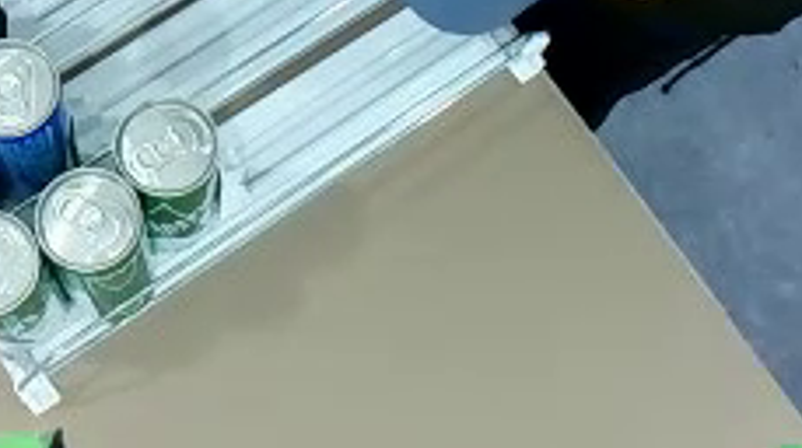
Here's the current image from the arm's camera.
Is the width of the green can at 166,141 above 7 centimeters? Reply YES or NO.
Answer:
NO
